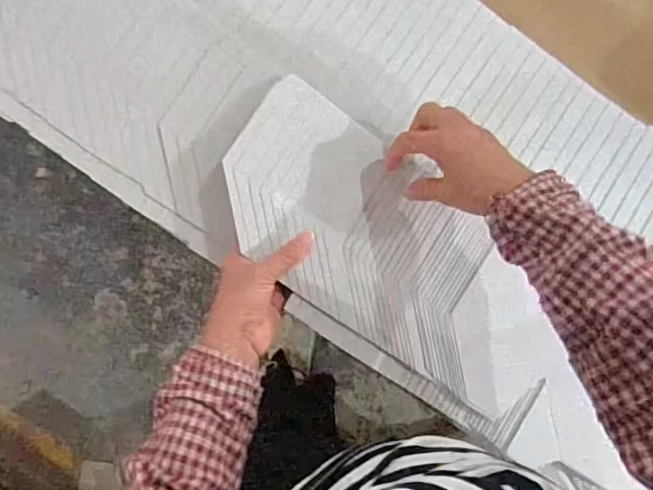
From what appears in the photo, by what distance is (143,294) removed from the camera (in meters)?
1.300

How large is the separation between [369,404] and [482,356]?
2.718ft

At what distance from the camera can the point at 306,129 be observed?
50.1 centimetres

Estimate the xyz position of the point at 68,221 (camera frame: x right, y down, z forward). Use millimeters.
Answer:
(-616, -57, 1301)

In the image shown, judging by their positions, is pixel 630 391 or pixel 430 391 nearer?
pixel 630 391

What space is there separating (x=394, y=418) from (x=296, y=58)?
983mm

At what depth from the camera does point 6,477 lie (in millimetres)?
1181

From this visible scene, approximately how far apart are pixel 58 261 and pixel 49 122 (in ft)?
2.952

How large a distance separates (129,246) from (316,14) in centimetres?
91.8

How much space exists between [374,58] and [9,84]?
34.3 cm

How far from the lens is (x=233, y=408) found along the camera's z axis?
0.416 metres

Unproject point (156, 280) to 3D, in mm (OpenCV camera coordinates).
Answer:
(-407, 85, 1302)

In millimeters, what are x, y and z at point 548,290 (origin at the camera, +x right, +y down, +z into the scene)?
(162, 33, 394)

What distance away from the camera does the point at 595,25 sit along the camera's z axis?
618 mm

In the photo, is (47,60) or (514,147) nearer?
(47,60)

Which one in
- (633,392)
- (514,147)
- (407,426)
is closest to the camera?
(633,392)

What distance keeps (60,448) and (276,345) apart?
531mm

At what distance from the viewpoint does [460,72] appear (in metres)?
0.561

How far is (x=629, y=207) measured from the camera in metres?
0.574

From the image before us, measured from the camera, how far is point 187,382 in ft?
1.359

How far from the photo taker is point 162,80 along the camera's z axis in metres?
0.505

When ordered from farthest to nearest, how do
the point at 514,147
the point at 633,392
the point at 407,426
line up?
the point at 407,426 > the point at 514,147 > the point at 633,392

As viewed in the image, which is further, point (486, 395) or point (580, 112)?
point (580, 112)
